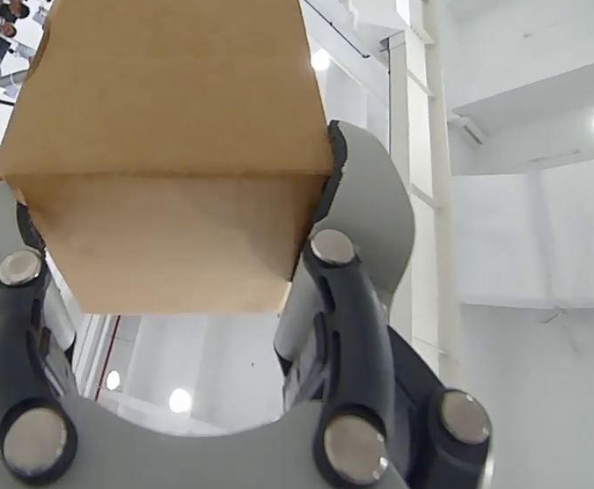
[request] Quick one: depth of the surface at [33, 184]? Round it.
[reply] 3 in.
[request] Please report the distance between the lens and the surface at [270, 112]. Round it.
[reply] 4 in.
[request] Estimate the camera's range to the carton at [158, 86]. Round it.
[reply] 4 in.
